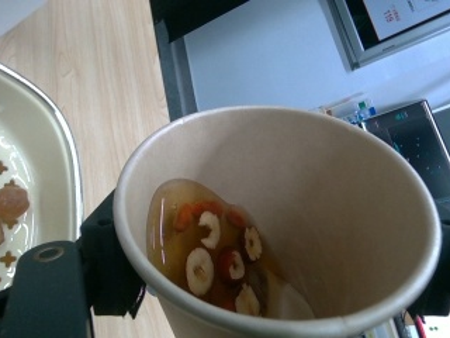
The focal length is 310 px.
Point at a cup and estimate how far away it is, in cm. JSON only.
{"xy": [274, 226], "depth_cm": 12.8}
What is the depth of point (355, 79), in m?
1.34
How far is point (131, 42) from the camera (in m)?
0.47
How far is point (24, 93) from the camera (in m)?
0.15
